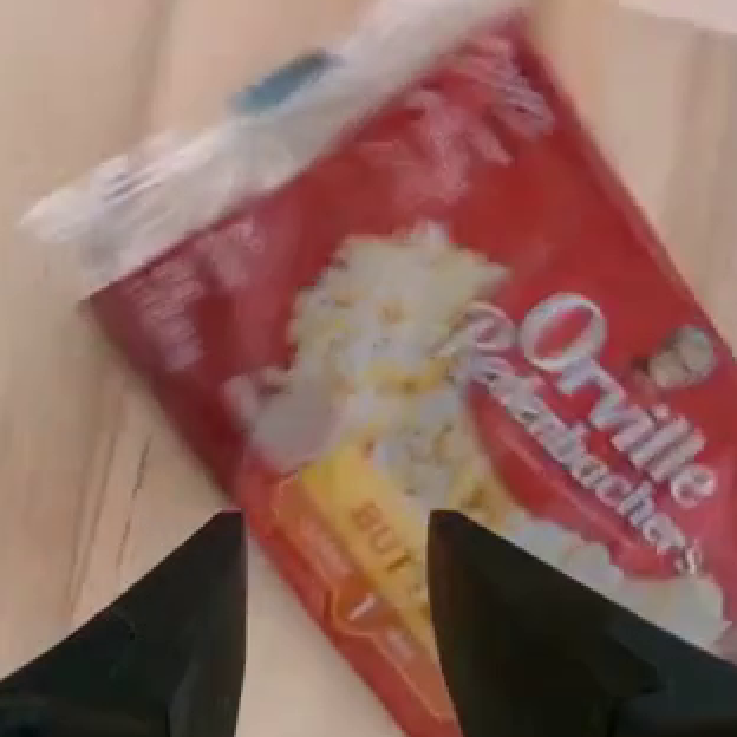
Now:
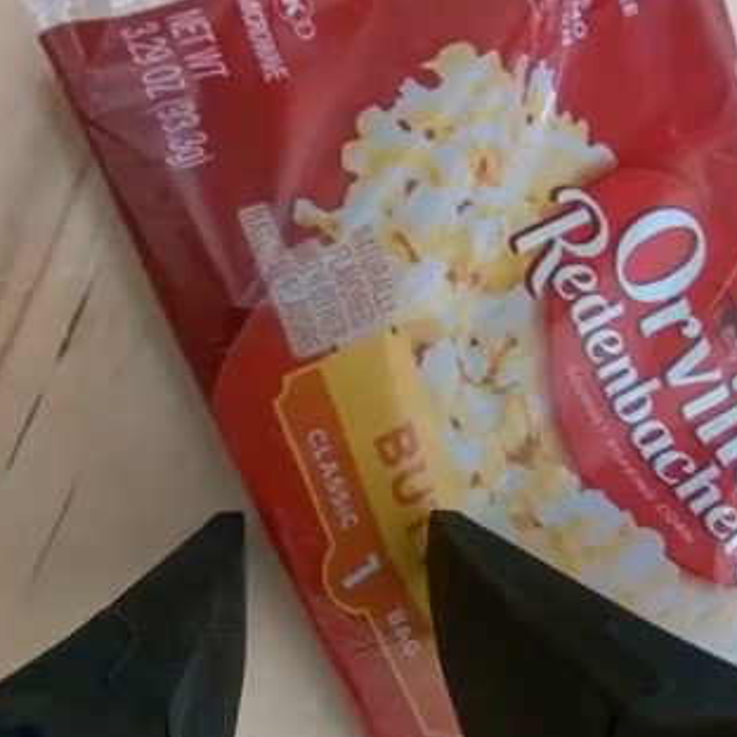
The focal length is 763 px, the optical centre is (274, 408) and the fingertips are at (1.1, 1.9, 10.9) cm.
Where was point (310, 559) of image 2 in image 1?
[322, 602]
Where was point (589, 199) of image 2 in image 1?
[490, 307]
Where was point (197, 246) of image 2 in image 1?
[203, 412]
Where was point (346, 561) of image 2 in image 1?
[348, 600]
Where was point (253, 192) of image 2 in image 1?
[232, 370]
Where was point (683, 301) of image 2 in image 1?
[591, 361]
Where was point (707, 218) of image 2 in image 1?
[597, 293]
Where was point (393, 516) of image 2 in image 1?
[376, 563]
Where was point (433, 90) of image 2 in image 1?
[342, 272]
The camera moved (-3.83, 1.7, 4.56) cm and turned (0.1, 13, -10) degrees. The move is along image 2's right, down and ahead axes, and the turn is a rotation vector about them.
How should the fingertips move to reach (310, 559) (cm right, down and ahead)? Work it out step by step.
Match in image 1: (322, 602)
Lens distortion: small
Without the rotation = (322, 602) rotated by (-0.1, -13, 10) degrees = (113, 597)
Disparity in x = 113 − 310 = -197 px
Pixels from centre = 113 − 274 = -161 px
Depth = (focal length × move right − pixels from centre × move ahead) / disparity = (763 × (-3.83) − (-161) × 4.56) / (-197) = (-2922.29 − (-734.16)) / (-197) = -2188.13 / (-197) = 11.1 cm
Right of the camera = (x − centre x) × depth / focal length = (310 − 274) × 11.1 / 763 = 0.5 cm
Down from the camera = (y − centre y) × depth / focal length = (559 − 408) × 11.1 / 763 = 2.2 cm
From the fingertips = (right, down, depth) − fingertips = (0.5, 2.2, 11.1) − (1.1, 1.9, 10.9) = (-0.6, 0.3, 0.2) cm
Is that point where the fingertips would close? yes
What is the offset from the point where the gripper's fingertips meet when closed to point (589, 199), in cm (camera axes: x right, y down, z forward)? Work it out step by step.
Match in image 1: (490, 307)
Lens distortion: small
Without the rotation = (490, 307) rotated by (-0.1, -13, 10) degrees = (326, 335)
Disparity in x = 326 − 589 = -263 px
Pixels from centre = 326 − 274 = 52 px
Depth = (focal length × move right − pixels from centre × move ahead) / disparity = (763 × (-3.83) − 52 × 4.56) / (-263) = (-2922.29 − 237.12) / (-263) = -3159.41 / (-263) = 12.0 cm
Right of the camera = (x − centre x) × depth / focal length = (589 − 274) × 12.0 / 763 = 5.0 cm
Down from the camera = (y − centre y) × depth / focal length = (199 − 408) × 12.0 / 763 = -3.3 cm
From the fingertips = (right, down, depth) − fingertips = (5.0, -3.3, 12.0) − (1.1, 1.9, 10.9) = (3.9, -5.2, 1.1) cm
Is that point where the fingertips would close? no
